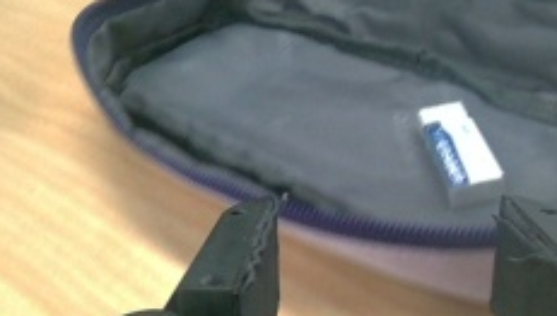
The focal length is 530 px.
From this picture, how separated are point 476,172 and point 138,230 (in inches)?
4.91

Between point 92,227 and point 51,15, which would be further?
point 51,15

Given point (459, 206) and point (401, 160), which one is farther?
point (401, 160)

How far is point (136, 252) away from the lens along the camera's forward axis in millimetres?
196

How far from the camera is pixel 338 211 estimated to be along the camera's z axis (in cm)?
17.4

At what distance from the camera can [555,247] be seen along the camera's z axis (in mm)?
76

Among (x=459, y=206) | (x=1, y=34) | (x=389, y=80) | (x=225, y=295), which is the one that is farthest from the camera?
(x=1, y=34)

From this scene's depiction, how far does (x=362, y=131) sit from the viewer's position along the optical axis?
208 mm

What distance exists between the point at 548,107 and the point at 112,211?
17.6 centimetres

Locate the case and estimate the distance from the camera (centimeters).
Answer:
(196, 63), 25.7 centimeters

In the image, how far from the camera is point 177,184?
21.8 centimetres

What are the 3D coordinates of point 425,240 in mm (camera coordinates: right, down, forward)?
(36, 20, 125)

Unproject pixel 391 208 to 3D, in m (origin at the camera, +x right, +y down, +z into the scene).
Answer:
(0.039, 0.017, 0.176)

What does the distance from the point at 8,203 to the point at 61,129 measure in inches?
1.83

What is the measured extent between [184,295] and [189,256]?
122 millimetres

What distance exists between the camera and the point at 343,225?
135 mm

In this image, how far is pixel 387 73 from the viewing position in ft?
0.764

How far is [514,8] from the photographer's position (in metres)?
0.205
